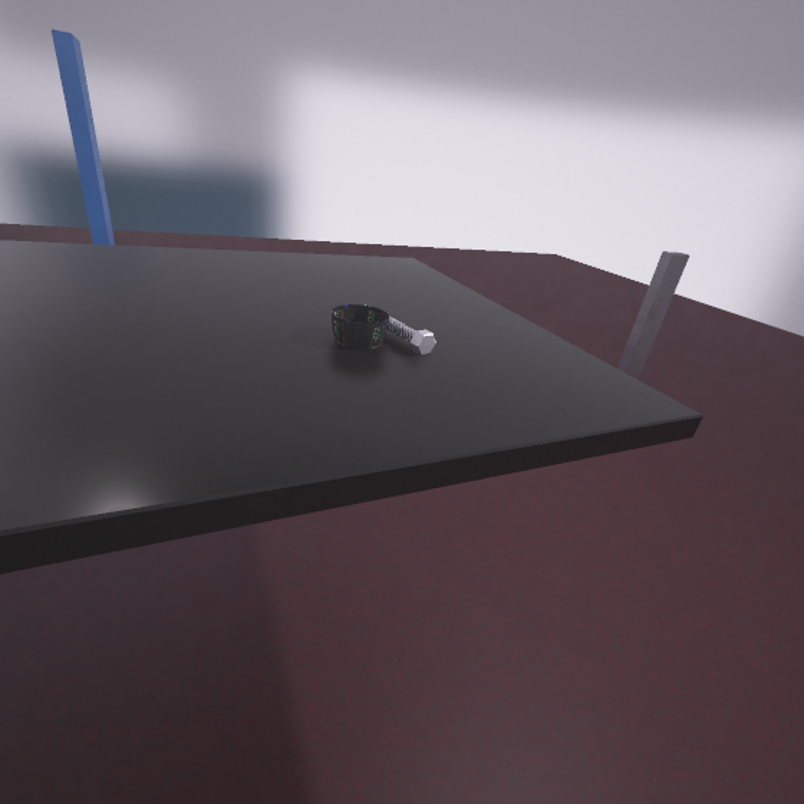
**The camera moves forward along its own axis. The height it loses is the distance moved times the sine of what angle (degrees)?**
28°.

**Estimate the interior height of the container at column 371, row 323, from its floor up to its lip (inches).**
1.1 in.

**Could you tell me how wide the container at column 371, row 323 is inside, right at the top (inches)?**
2.5 in.

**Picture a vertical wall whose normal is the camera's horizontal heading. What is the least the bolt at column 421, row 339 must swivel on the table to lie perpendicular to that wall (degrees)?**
41°.

